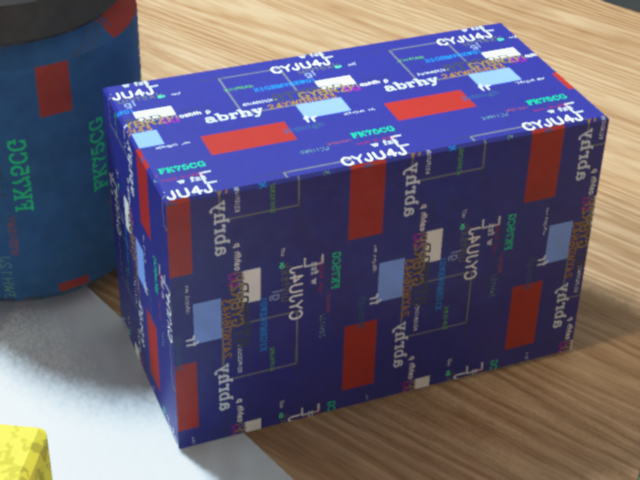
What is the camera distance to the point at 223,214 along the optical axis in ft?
1.08

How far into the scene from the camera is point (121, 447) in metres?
0.37

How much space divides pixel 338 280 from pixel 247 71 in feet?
0.22

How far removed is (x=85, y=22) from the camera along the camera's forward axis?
0.38m

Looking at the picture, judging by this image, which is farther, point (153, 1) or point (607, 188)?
point (153, 1)

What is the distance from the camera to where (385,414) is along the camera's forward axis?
38.1 centimetres

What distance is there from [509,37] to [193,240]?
0.12 meters

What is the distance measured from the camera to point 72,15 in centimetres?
37.3

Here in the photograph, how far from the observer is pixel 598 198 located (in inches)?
18.74

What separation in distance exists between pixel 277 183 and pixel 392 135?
0.122 ft

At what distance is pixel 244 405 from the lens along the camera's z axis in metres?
0.37

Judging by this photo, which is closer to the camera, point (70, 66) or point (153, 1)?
point (70, 66)

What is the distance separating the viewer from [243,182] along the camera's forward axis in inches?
12.92

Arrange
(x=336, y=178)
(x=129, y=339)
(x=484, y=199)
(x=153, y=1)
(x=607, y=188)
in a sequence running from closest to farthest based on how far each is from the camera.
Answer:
(x=336, y=178) → (x=484, y=199) → (x=129, y=339) → (x=607, y=188) → (x=153, y=1)

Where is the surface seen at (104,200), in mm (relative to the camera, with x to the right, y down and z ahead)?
(-66, -12, 408)

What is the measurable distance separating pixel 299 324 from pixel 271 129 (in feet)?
0.17

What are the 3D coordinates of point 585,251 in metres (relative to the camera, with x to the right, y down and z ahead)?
(0.076, 0.003, 0.384)

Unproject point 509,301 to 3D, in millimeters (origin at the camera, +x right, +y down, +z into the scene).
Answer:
(54, 18, 383)

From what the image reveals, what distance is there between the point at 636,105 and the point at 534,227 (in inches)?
7.14

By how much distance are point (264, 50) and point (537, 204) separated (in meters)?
0.23

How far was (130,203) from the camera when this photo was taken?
0.36 meters

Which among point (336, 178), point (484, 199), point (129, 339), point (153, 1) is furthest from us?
point (153, 1)
